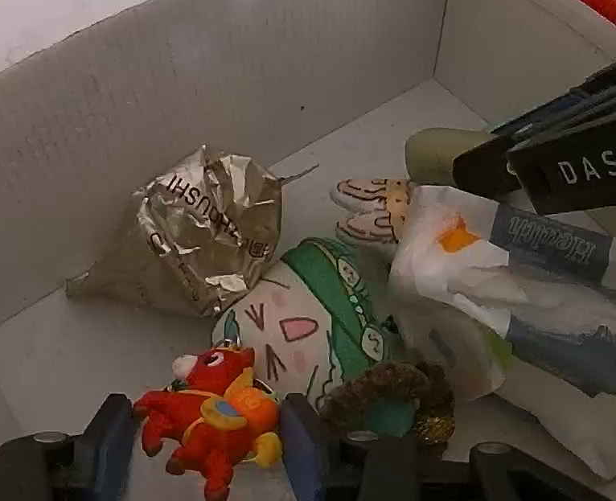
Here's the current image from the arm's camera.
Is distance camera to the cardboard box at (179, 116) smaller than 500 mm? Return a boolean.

true

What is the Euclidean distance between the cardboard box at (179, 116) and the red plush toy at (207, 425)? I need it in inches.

5.1

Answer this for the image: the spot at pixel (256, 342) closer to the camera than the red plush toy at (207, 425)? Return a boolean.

false

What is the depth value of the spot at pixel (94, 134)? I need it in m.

0.205

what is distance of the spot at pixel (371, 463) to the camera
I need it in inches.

3.8

